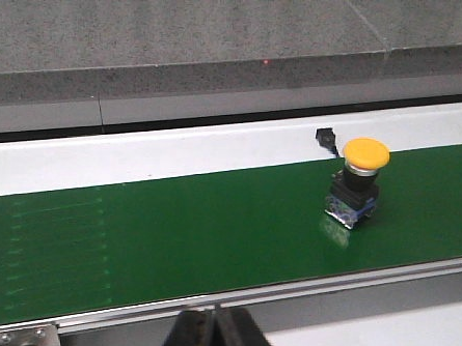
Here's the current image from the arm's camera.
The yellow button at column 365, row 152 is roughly 3.6 cm across.
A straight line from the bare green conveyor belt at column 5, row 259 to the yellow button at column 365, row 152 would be 30.9 cm long.
